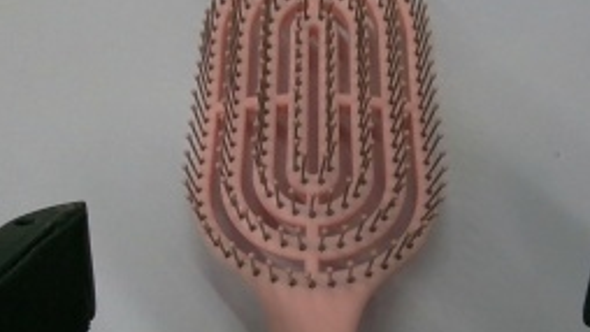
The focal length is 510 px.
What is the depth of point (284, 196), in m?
0.140
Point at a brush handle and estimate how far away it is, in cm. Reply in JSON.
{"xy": [314, 323], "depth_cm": 12.0}
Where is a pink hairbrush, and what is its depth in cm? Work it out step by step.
Pixel: (314, 166)
Edge pixels: (186, 181), (440, 181)
Span in pixels = 440 − 186 = 254 px
Physical span ≈ 7.5 cm
Distance from the camera = focal length × physical span / span in pixels = 510 × 7.5 / 254 = 15.1 cm
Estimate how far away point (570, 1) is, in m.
0.175
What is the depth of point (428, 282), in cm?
14.1
